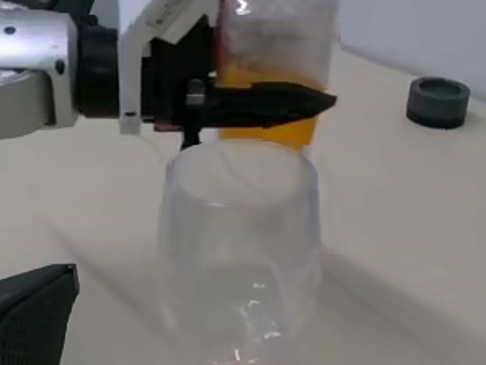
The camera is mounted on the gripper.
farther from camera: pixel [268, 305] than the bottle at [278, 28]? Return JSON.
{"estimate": false}

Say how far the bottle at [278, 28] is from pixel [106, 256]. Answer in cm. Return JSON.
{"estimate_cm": 22.7}

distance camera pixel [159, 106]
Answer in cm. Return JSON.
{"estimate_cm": 33.1}

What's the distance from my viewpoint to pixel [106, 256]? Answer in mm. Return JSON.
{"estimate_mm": 464}

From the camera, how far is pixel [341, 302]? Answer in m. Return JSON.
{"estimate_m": 0.428}

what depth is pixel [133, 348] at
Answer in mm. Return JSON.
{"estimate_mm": 384}

